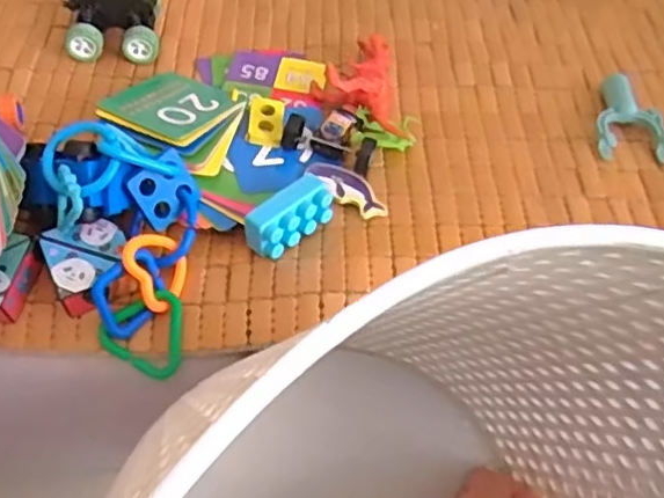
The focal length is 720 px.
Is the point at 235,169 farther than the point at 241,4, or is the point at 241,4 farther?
the point at 241,4

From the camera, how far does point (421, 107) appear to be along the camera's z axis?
640 mm

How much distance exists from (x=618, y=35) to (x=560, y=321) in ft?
1.697

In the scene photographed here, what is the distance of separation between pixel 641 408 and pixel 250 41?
50.2 cm

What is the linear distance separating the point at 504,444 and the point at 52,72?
20.04 inches

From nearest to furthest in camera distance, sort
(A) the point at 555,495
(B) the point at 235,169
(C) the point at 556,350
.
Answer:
(C) the point at 556,350, (A) the point at 555,495, (B) the point at 235,169

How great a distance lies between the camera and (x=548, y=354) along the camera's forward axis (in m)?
0.377

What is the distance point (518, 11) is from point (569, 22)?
0.052m

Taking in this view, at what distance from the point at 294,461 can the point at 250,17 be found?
454 millimetres

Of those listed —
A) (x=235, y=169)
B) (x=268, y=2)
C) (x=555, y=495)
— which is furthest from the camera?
(x=268, y=2)

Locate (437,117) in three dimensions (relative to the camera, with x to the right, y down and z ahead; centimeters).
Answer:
(9.2, -11.5, 63.6)

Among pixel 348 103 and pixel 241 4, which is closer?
pixel 348 103

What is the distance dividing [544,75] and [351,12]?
0.662 feet

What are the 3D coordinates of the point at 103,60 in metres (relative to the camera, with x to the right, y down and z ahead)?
(-0.212, -0.175, 0.666)

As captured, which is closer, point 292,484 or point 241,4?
point 292,484

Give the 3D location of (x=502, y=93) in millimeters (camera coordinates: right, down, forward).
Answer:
(155, -142, 666)

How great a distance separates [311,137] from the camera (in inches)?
23.86

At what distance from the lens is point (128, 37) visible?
0.668 metres

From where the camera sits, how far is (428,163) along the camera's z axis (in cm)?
60.1

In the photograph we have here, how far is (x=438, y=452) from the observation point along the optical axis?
62.5cm

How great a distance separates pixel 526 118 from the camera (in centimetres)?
64.3

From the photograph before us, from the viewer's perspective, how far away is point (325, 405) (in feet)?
1.649

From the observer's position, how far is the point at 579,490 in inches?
18.15
